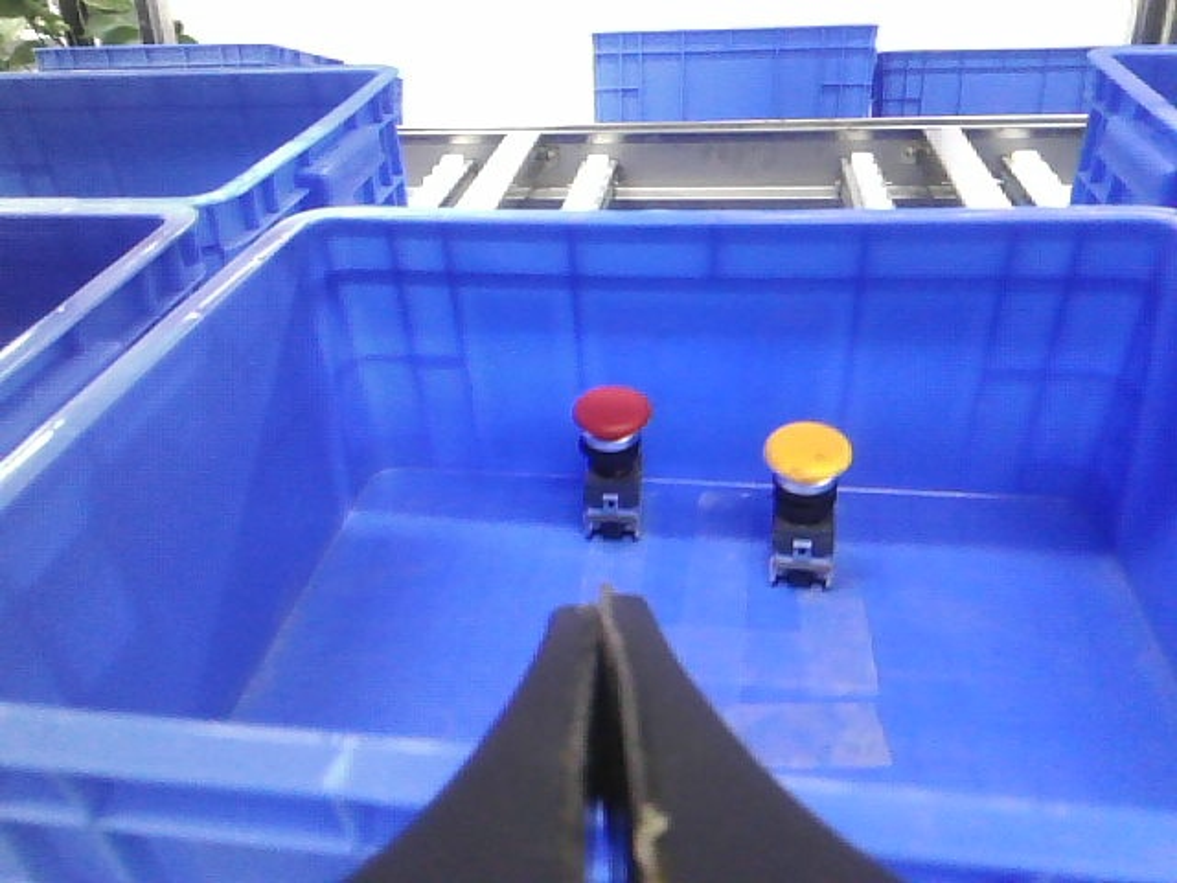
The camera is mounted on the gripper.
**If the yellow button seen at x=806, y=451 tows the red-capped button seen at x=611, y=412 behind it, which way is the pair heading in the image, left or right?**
right

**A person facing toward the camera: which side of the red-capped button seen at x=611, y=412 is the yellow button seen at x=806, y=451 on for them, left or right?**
left

